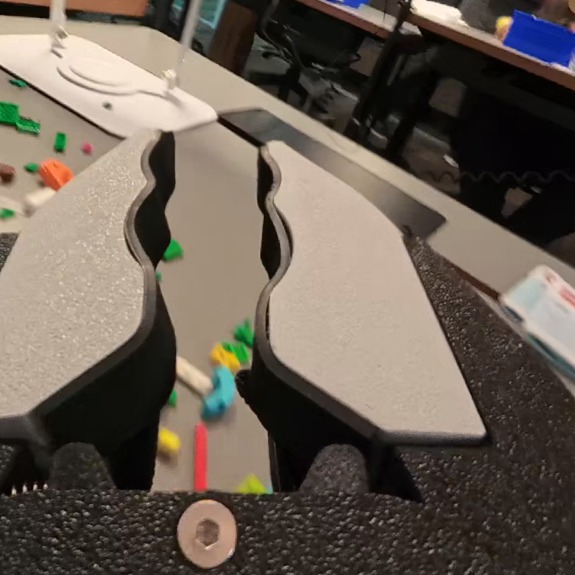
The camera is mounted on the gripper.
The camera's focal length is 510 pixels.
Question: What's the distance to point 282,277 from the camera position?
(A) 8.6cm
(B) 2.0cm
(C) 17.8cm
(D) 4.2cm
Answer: (A)

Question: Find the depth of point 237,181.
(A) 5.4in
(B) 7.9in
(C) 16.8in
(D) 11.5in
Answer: (C)

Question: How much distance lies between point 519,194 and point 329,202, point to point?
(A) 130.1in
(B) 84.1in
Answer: (B)

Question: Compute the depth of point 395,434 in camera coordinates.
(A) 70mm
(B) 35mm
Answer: (A)

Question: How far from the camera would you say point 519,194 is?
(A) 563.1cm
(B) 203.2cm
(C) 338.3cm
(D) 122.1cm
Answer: (B)

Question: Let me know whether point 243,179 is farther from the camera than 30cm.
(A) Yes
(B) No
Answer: (A)

